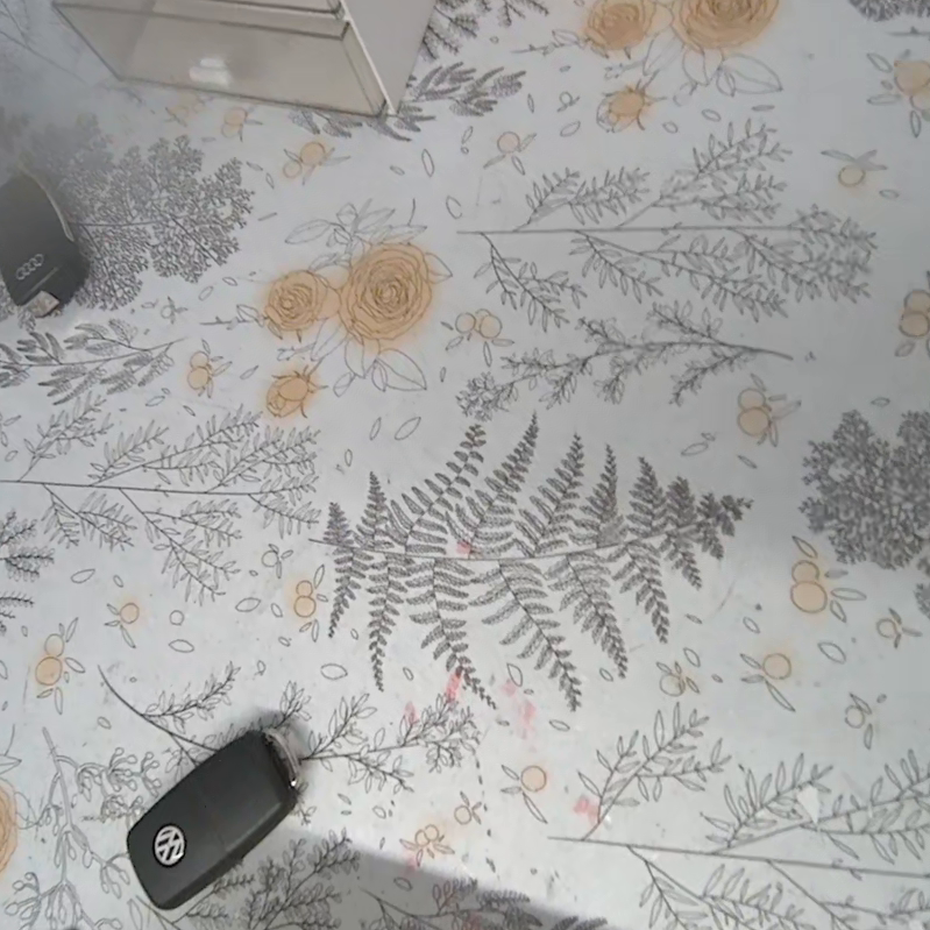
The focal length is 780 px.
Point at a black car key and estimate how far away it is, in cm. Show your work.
Position in the image: (231, 797)
Opposite edges: (139, 880), (290, 750)
Size in the image = √((290 - 139)² + (880 - 750)²) = 199 px
Real size ≈ 6.8 cm
Distance = focal length × real size / size in the image = 780 × 6.8 / 199 = 26.7 cm
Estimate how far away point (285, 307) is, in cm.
33.7
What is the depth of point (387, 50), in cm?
32.5
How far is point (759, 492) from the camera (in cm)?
27.1
